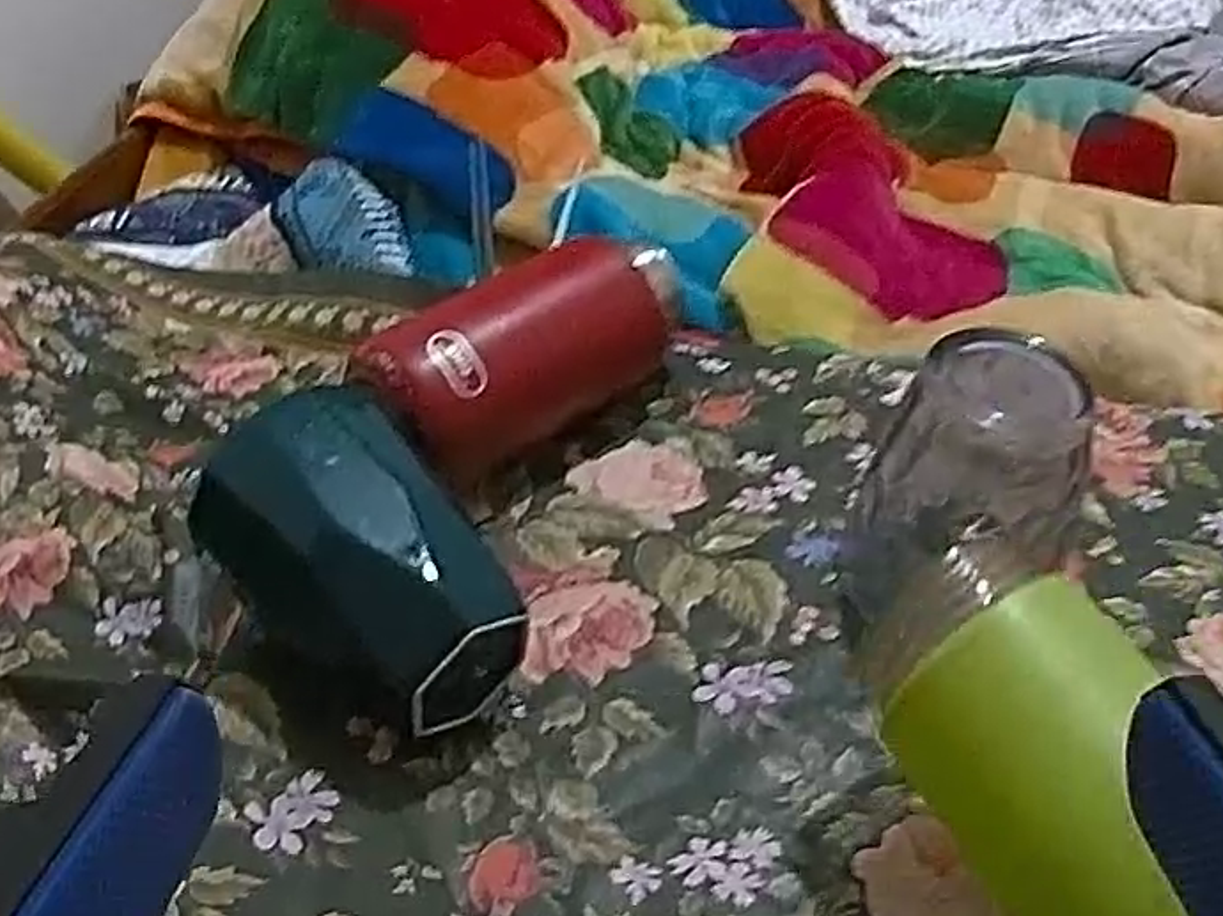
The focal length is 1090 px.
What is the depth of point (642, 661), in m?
0.325
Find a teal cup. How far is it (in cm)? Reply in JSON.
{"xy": [355, 558], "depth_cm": 27.4}
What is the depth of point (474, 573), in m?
0.285
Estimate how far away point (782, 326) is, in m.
0.623
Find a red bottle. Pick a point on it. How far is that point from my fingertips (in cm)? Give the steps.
Where the fingertips would meet: pixel (671, 662), depth ~ 13.1 cm
Red bottle: pixel (523, 346), depth ~ 36.4 cm
Ahead = object depth - fingertip depth = 36.4 - 13.1 = 23.3 cm
Right of the fingertips ~ -5.0 cm
Down from the fingertips ~ -4.5 cm
Total distance = sqrt(ahead**2 + right**2 + down**2) = sqrt(23.3**2 + (-5.0)**2 + (-4.5)**2) = 24.3 cm
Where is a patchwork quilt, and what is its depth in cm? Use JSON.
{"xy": [816, 107], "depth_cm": 78.1}
